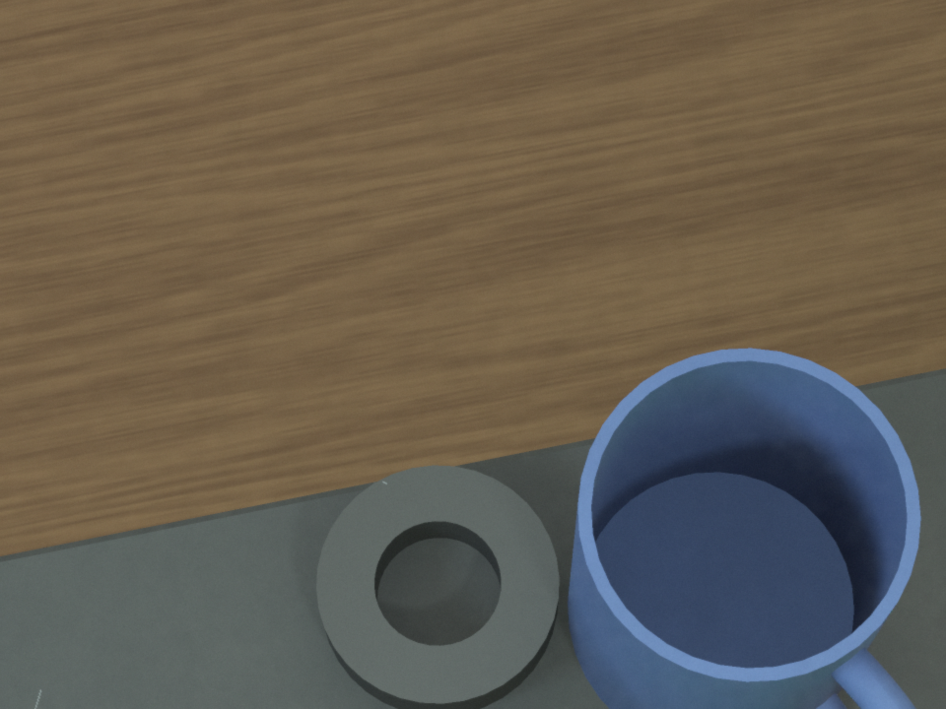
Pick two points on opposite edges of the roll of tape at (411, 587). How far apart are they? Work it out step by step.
Actual span ≈ 6.1 cm
Endpoints: (316, 587), (558, 587)
Apparent span = 558 - 316 = 242 px
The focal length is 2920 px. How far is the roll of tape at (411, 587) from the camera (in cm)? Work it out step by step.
Depth = focal length × actual span / apparent span = 2920 × 6.1 / 242 = 73.6 cm
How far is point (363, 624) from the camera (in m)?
0.732
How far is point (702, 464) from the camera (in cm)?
74.9
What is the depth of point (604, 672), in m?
0.709
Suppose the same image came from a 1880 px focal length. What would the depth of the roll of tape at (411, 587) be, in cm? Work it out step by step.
Depth = focal length × actual span / apparent span = 1880 × 6.1 / 242 = 47.4 cm
